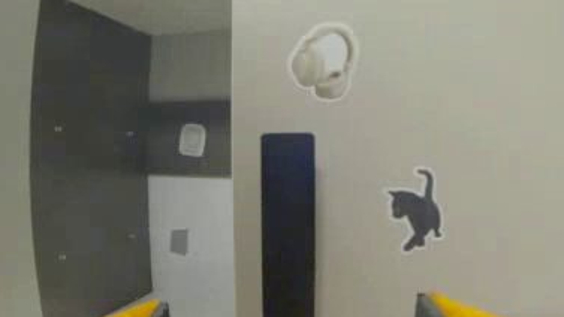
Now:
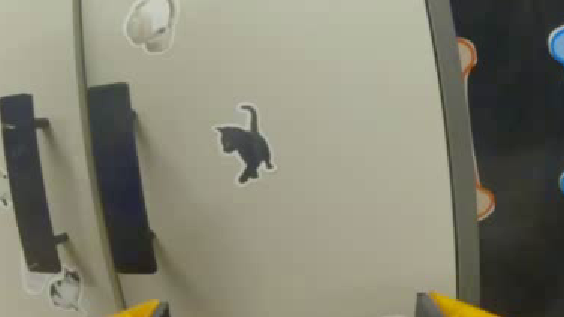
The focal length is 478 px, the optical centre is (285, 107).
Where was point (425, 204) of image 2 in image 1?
[559, 268]
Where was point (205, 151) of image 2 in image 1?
[363, 202]
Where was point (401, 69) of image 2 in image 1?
[559, 138]
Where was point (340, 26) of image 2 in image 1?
[508, 90]
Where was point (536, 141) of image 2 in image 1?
out of view
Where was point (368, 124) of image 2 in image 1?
[522, 189]
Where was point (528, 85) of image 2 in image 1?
out of view
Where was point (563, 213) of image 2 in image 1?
out of view
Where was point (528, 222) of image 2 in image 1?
out of view
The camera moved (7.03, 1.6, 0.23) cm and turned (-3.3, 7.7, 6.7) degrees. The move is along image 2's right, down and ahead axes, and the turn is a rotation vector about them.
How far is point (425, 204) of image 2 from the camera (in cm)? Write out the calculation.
In image 1: (559, 268)
Lens distortion: too large to triangulate
Estimated depth ≈ 30.7 cm
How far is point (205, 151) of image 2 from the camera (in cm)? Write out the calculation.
In image 1: (363, 202)
Lens distortion: too large to triangulate
Estimated depth ≈ 31.8 cm
